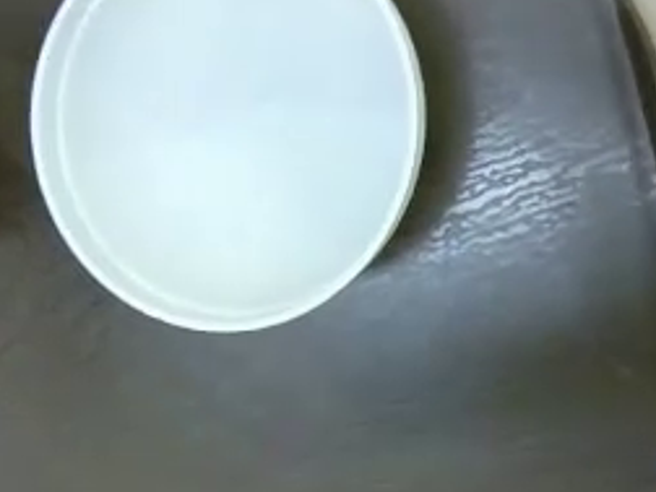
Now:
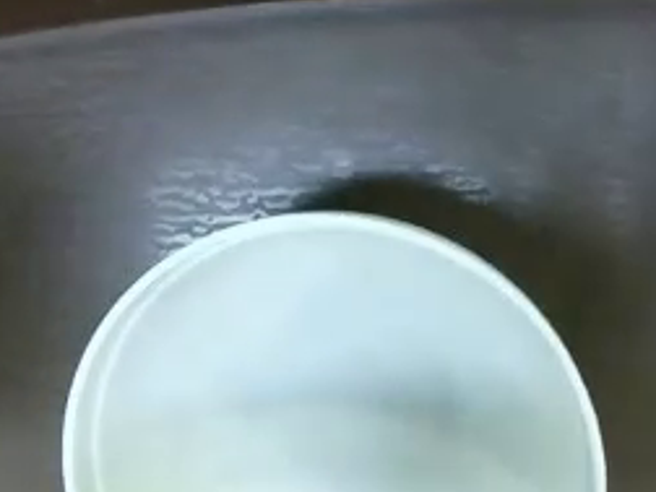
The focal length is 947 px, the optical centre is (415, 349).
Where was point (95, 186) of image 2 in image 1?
hidden
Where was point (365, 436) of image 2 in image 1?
[284, 125]
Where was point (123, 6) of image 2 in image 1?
out of view
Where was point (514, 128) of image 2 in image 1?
out of view
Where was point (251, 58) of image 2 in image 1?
out of view
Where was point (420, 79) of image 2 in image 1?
out of view
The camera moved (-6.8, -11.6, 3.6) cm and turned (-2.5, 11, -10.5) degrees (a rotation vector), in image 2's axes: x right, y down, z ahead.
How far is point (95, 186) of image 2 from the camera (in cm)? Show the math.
Match in image 1: hidden, so can't triangulate
Depth ≈ 23.5 cm
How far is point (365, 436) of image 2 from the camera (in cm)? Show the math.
Match in image 1: (284, 125)
Lens distortion: small
With the camera's turn undone = (284, 125) rotated by (2.5, -11, 10.5) degrees = (140, 32)
Disparity in y = 32 - 436 = -404 px
Pixels from centre = 32 - 349 = -317 px
Depth = (focal length · move down - pixels from centre · move ahead) / disparity = (947 · (-11.6) - (-317) · 3.6) / (-404) = (-10985.2 - (-1141.2)) / (-404) = -9844 / (-404) = 24.4 cm
